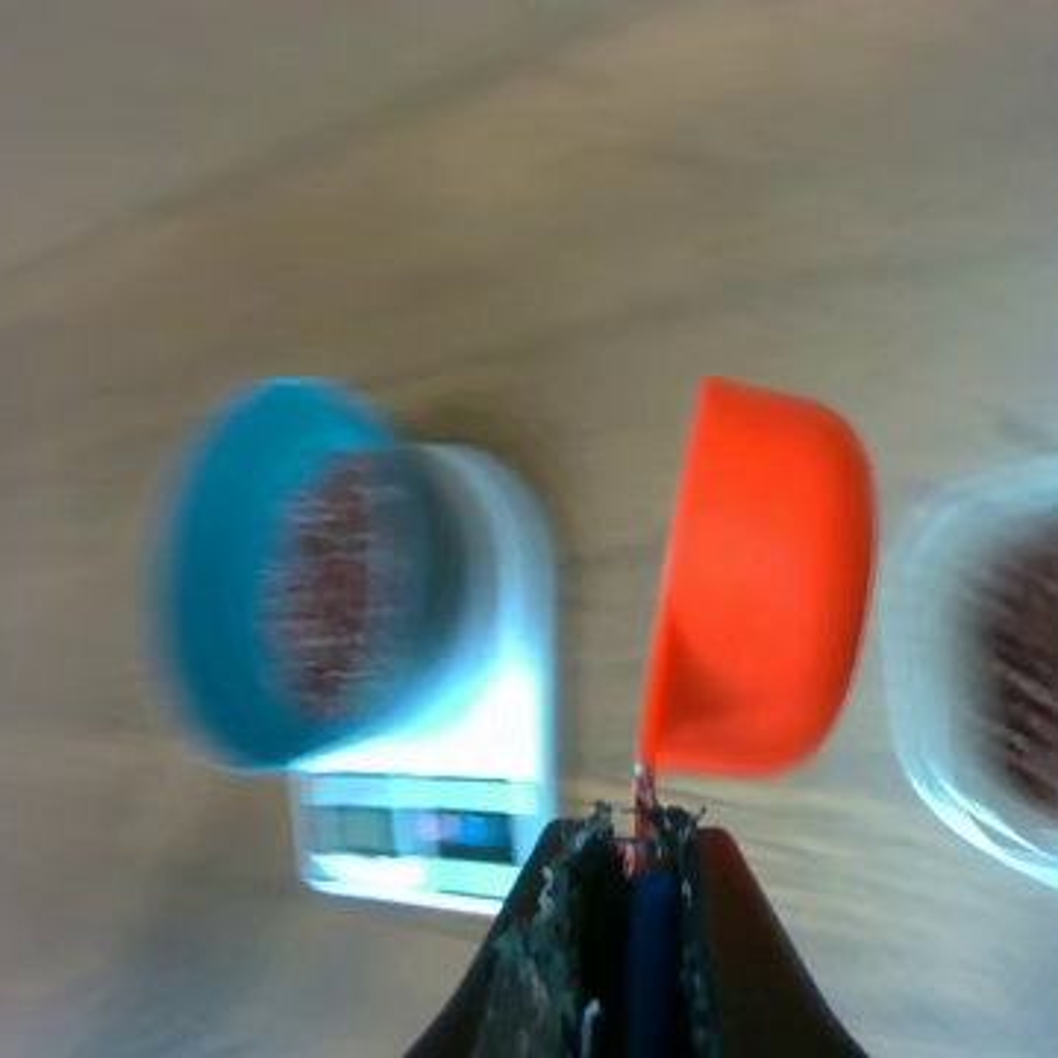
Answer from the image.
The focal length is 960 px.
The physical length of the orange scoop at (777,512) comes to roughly 0.054 m.
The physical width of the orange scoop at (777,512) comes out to 0.028 m.
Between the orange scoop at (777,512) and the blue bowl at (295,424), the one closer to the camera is the orange scoop.
